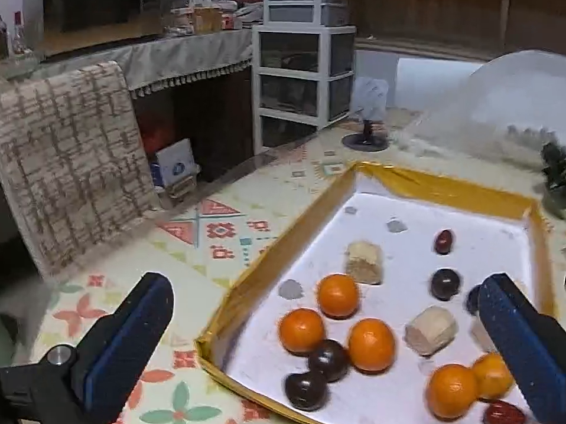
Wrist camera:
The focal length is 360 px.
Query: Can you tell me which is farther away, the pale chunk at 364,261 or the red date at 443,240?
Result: The red date.
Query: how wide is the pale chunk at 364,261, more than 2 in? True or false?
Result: False.
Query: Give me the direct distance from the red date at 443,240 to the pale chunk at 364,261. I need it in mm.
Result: Straight line: 100 mm.
